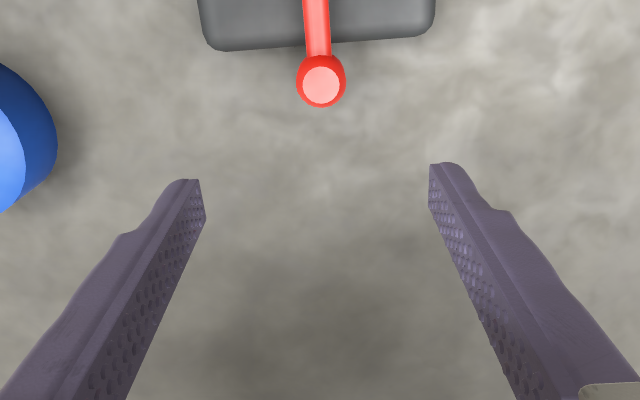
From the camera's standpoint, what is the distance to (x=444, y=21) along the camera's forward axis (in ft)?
0.963

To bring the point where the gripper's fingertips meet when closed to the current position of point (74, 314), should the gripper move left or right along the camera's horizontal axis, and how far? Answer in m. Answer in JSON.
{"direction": "left", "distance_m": 0.051}

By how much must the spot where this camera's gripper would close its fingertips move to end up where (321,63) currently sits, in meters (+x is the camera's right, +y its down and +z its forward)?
(0.003, -0.070, 0.081)

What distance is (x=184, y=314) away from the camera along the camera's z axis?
399 mm

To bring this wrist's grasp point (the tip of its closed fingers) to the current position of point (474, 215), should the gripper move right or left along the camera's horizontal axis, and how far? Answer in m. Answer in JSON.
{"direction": "right", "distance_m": 0.044}

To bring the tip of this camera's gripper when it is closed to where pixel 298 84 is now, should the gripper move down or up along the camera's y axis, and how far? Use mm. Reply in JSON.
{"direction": "up", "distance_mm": 60}

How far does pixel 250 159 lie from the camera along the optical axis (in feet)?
1.100

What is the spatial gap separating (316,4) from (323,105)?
2.06 inches

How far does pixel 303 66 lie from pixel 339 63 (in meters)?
0.021

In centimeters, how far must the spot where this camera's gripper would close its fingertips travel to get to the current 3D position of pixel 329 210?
18.6

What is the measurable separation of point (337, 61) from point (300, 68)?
21 millimetres

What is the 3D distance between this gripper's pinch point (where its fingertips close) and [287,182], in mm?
177

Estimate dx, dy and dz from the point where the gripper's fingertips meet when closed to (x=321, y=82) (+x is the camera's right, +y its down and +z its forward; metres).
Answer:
(0.003, -0.060, 0.083)

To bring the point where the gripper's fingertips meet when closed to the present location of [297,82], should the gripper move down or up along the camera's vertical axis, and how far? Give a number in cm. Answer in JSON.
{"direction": "up", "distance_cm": 6.2}

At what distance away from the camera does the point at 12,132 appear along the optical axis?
0.284 m

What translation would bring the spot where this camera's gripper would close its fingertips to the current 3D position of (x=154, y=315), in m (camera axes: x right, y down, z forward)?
(-0.040, 0.032, -0.050)

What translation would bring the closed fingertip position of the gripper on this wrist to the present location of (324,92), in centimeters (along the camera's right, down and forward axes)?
(0.4, -5.6, 8.5)

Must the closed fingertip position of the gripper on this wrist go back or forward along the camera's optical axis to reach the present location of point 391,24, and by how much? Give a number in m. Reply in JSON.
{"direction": "forward", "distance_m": 0.101}

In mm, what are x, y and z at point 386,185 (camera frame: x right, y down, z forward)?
(49, -11, 344)

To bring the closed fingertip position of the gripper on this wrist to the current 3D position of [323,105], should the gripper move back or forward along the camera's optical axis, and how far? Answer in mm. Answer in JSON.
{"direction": "forward", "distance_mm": 91}
